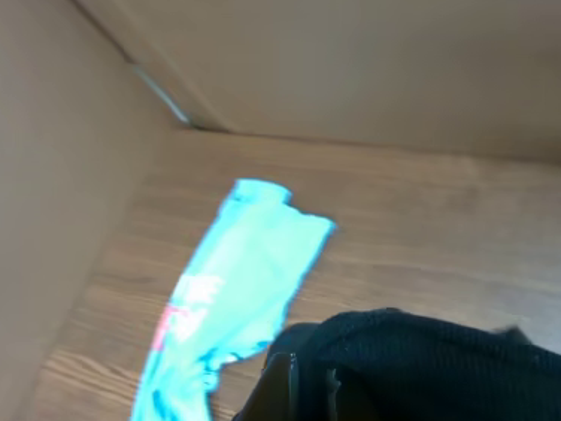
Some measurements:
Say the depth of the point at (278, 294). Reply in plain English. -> The point at (278, 294) appears at a camera distance of 23.1 inches.
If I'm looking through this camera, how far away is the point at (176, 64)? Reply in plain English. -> Measured from the camera, the point at (176, 64) is 25.2 inches away.
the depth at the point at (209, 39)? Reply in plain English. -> From the lens, the point at (209, 39) is about 22.2 inches away.
